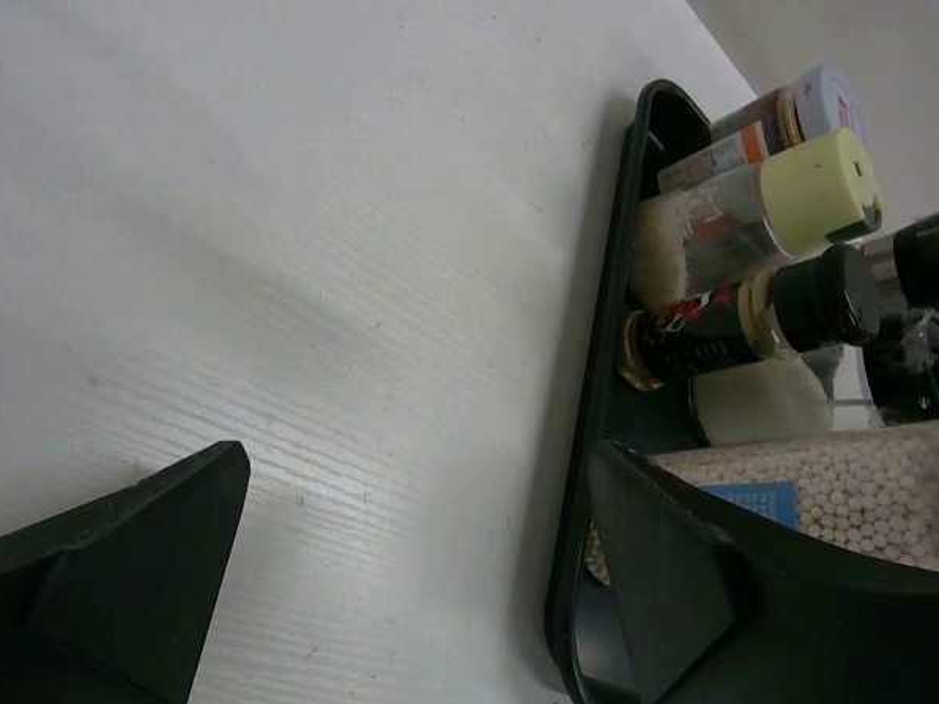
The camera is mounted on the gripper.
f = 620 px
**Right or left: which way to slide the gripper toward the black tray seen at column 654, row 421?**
right

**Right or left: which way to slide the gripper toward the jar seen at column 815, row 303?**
right

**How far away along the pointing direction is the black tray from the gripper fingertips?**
~106 millimeters

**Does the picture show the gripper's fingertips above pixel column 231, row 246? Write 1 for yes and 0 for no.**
0

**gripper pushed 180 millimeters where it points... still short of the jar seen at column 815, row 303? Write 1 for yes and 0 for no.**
0

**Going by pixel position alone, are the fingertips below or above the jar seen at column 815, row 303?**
below

